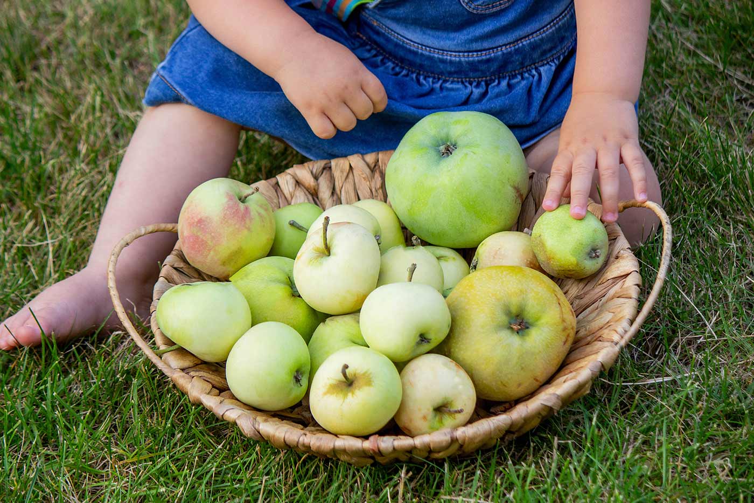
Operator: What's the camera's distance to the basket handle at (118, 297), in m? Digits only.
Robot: 0.762
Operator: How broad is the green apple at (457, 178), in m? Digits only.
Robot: 0.105
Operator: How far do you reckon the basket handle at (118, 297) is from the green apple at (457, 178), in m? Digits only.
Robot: 0.260
